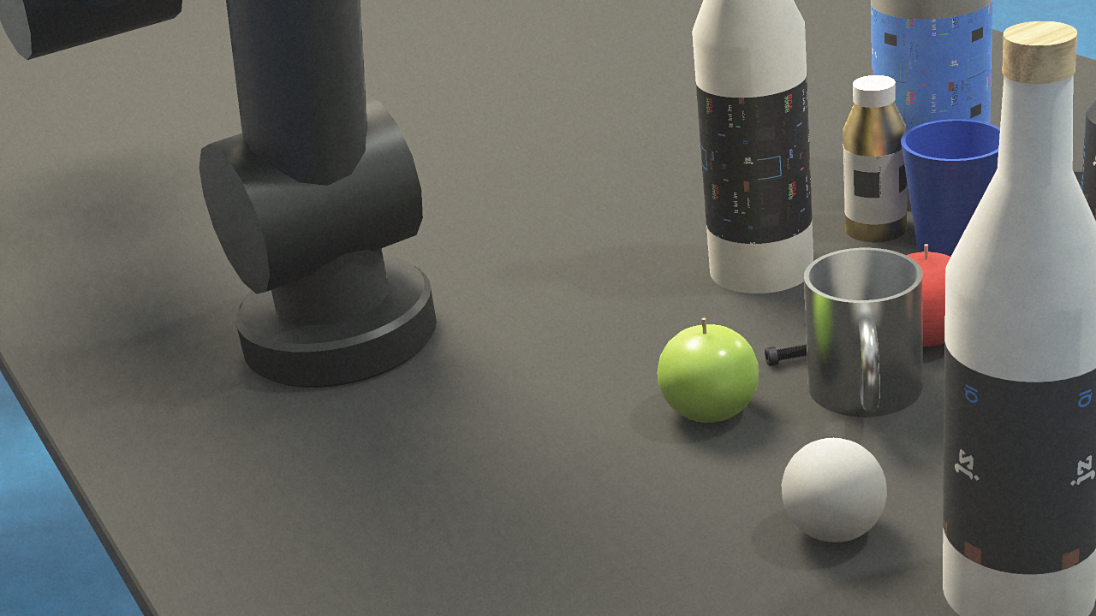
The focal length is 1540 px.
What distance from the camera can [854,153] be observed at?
1.126 m

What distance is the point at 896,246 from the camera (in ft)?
3.746

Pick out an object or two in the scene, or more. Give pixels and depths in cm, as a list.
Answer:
- ball (834, 489): 81.5 cm
- cup (948, 180): 107.4 cm

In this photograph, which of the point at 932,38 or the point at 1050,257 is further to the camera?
the point at 932,38

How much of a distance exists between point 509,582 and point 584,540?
5.3 cm

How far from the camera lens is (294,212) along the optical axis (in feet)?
3.286

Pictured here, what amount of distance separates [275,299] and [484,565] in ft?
0.997

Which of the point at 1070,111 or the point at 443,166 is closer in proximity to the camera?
the point at 1070,111

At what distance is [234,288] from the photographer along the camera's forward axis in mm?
1208

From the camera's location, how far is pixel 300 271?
103.2 cm

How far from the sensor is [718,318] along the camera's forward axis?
1079 mm

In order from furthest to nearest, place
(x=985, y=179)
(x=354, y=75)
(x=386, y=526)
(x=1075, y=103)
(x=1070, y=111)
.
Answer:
(x=1075, y=103)
(x=985, y=179)
(x=354, y=75)
(x=386, y=526)
(x=1070, y=111)

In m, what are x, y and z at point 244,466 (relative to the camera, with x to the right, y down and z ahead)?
(-0.194, 0.101, 0.984)

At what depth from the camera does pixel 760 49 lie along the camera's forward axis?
3.331 feet

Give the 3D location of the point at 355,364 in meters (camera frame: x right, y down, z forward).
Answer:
(-0.131, 0.038, 1.049)

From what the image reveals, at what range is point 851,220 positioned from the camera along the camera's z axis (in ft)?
3.791

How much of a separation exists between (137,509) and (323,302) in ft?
0.630

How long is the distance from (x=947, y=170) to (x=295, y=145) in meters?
0.446
